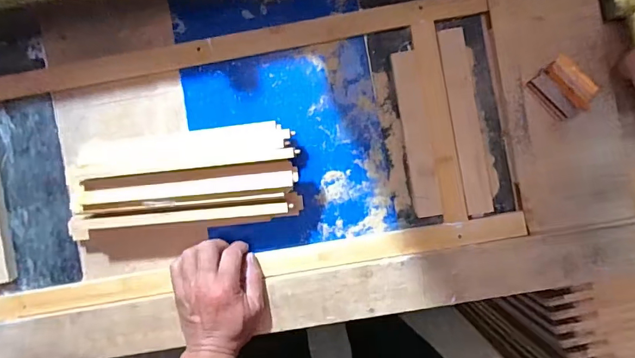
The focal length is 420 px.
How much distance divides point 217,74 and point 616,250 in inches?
20.78

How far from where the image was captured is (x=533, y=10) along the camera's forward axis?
48.2 cm

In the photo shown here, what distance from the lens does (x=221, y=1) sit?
0.499 meters

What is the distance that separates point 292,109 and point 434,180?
0.195 m

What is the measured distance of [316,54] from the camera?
507 millimetres

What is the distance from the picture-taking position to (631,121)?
0.534m

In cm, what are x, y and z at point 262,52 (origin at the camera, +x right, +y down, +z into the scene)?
(-6.9, -15.8, 50.5)

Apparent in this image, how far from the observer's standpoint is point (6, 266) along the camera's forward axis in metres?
0.543

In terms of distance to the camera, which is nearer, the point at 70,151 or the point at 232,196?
the point at 232,196

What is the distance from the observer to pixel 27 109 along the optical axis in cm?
53.0

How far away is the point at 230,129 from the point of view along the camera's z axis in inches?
20.39

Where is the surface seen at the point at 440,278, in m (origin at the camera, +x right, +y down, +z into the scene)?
(0.148, 0.118, 0.520)

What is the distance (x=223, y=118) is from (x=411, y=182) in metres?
0.249

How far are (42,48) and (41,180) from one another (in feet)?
0.560

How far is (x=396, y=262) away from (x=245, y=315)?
18.6 cm

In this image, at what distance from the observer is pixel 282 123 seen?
51.6 cm

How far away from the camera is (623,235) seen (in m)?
0.506

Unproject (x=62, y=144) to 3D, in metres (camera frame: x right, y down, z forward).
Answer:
(-0.328, -0.045, 0.533)

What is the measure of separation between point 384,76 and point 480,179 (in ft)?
0.556

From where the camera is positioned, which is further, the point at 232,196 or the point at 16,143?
the point at 16,143
